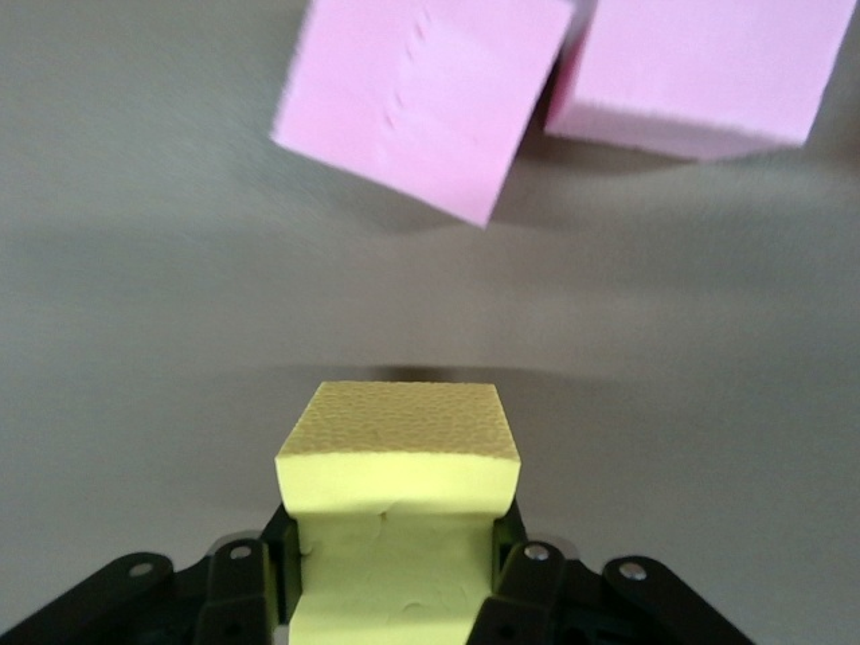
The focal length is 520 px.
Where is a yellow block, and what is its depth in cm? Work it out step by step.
Location: (398, 473)
Endpoints: (290, 513), (503, 513)
Span in the image = 503 − 290 = 213 px
Actual span ≈ 5.5 cm
Distance = focal length × actual span ÷ span in the image = 520 × 5.5 ÷ 213 = 13.4 cm
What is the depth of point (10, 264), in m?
0.221
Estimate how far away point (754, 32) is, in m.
0.126
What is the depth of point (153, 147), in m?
0.204
